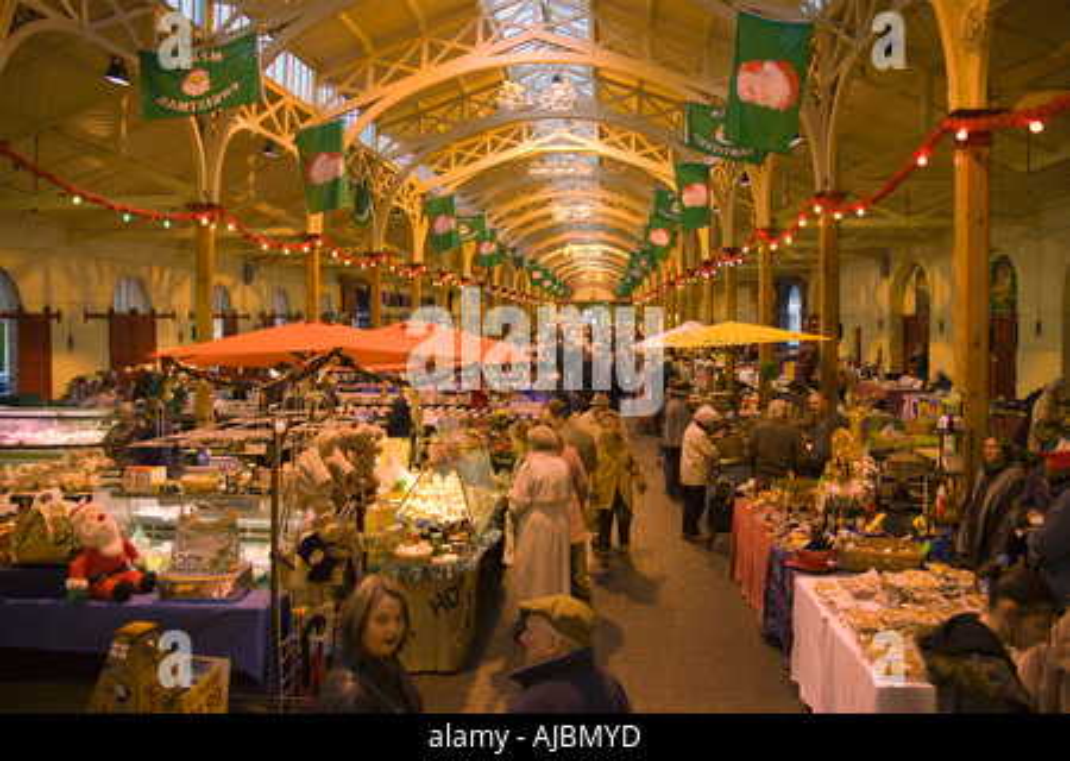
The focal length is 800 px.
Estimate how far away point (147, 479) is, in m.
7.000
